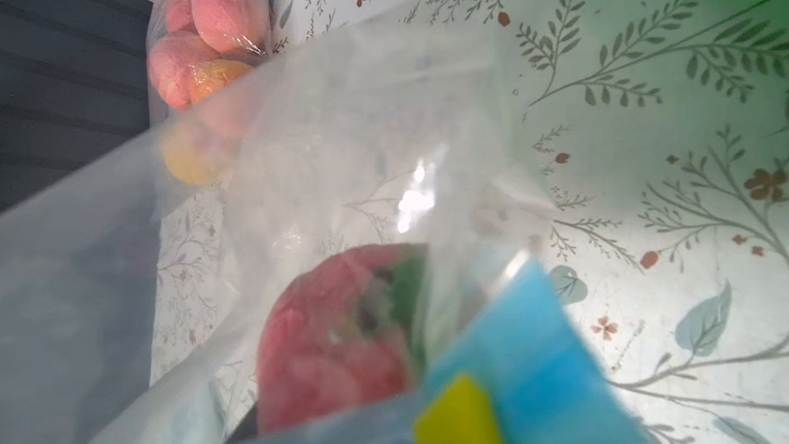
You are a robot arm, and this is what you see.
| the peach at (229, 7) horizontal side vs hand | left |
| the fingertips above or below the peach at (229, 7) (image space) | below |
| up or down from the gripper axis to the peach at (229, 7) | up |
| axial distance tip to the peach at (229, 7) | 306 mm |
